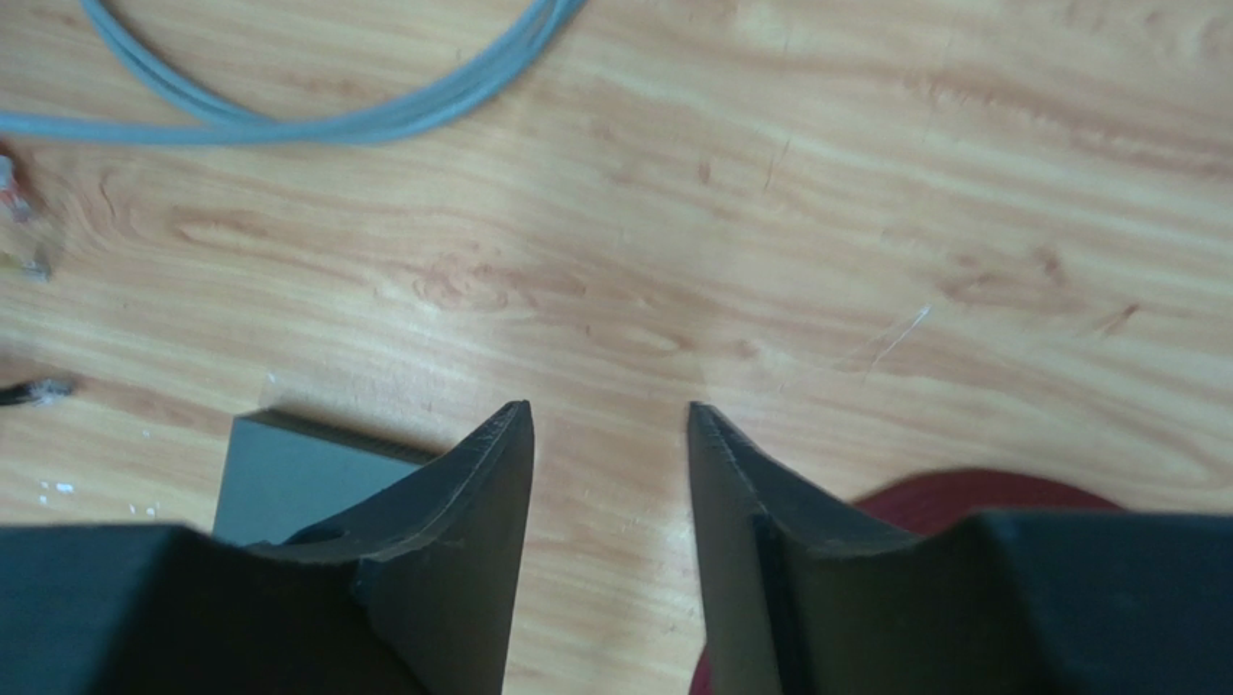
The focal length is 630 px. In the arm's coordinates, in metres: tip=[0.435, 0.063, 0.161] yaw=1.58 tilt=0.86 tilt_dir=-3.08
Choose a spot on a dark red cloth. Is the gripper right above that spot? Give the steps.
Dark red cloth: pixel (984, 493)
Where the gripper would land: (628, 373)
Gap right in the image ≈ 0.163 m
Gap up in the image ≈ -0.056 m
Image right, in the arm's axes = (cos(yaw), sin(yaw)) = (cos(1.58), sin(1.58)) = (-0.009, 1.000)
Image up, in the arm's axes = (-sin(yaw), cos(yaw)) = (-1.000, -0.009)
Move = gap right × image right + gap up × image up = 0.163 × (-0.009, 1.000) + (-0.056) × (-1.000, -0.009) = (0.055, 0.164) m
Goal = tip + move = (0.435, 0.063) + (0.055, 0.164) = (0.490, 0.227) m
Distance to move = √(0.055² + 0.164²) = 0.173 m
Lined up (within 0.02 m)? 0.173 ≥ 0.02, so no
